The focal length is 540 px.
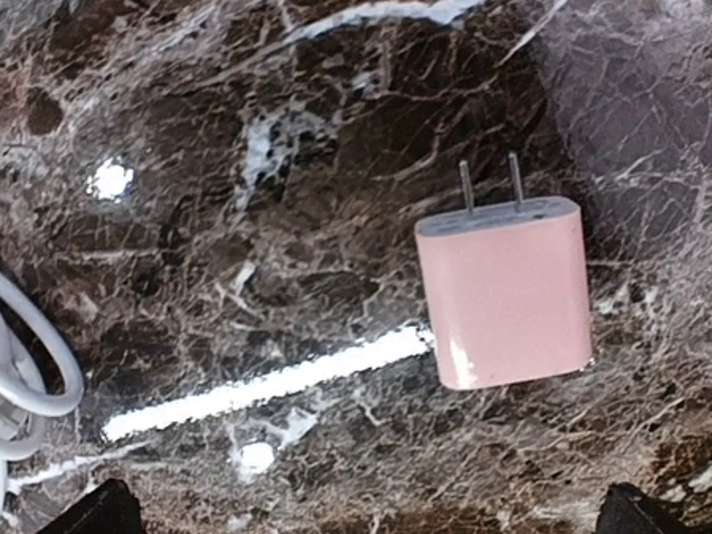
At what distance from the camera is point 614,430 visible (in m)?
0.166

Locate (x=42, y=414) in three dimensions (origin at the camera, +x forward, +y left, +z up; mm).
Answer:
(155, 104, -49)

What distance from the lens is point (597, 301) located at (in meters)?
0.153

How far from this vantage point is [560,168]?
14.3cm

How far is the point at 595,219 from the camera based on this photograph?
5.75 inches

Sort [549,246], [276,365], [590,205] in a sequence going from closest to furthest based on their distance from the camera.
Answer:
[549,246]
[590,205]
[276,365]

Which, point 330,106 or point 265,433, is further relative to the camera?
point 265,433

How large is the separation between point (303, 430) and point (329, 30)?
0.126 meters

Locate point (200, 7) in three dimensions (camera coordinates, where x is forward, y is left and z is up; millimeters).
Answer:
(140, 45, 74)

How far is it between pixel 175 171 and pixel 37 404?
8.9 cm

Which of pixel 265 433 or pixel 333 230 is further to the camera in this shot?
pixel 265 433

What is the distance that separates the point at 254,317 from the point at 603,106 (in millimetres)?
121

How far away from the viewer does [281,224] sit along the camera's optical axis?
0.157 meters

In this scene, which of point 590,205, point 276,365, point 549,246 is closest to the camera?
point 549,246

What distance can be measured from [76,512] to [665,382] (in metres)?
0.171

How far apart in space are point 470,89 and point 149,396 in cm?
14.7

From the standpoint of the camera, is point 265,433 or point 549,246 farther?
point 265,433

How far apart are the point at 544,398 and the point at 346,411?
0.064m

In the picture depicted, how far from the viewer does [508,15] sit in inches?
5.19

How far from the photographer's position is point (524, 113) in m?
0.140

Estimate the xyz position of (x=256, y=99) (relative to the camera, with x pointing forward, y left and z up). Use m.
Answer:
(0.147, 0.028, 0.047)

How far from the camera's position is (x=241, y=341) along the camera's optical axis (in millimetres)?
170

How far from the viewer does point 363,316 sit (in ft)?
0.534
